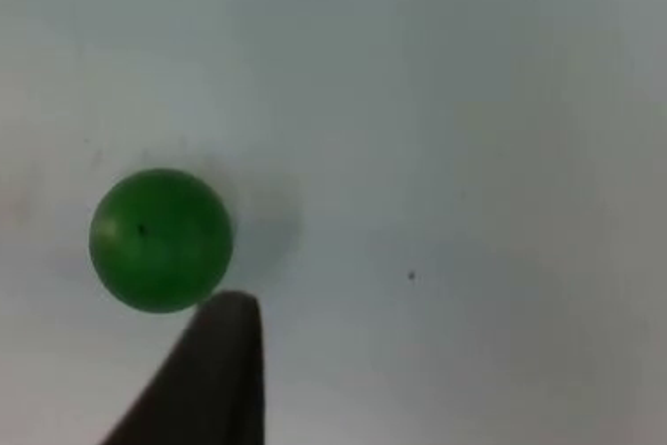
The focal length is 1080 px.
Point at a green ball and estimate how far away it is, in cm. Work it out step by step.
Pixel: (162, 226)
Endpoints: (89, 241), (232, 241)
Span in pixels = 232 - 89 = 143 px
Actual span ≈ 4.3 cm
Depth = focal length × actual span / span in pixels = 1080 × 4.3 / 143 = 32.5 cm
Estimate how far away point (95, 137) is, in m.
0.37
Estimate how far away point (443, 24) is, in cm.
37.6
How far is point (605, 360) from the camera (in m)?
0.34
